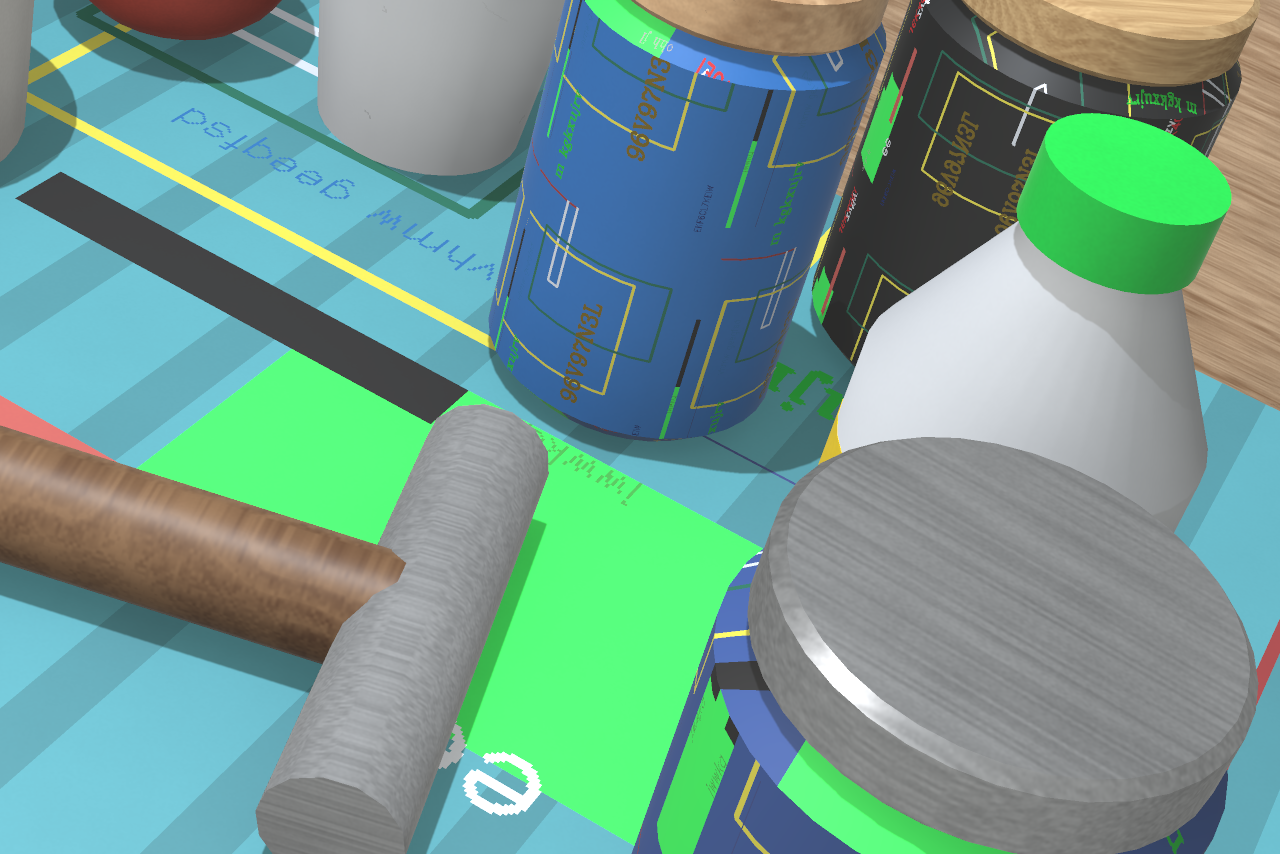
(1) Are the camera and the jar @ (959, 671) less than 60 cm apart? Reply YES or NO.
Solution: YES
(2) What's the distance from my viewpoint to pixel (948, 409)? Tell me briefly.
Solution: Depth: 35.3 cm.
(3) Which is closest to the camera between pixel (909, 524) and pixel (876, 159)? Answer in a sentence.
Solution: The closer one is pixel (909, 524).
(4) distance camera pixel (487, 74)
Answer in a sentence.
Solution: It's 55.5 cm away.
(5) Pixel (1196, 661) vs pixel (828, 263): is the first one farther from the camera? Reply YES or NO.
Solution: NO
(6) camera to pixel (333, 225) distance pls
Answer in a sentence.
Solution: Pixel (333, 225) sits about 54.8 cm away.
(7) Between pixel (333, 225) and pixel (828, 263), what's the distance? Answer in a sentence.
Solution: My estimate is 12.1 cm.
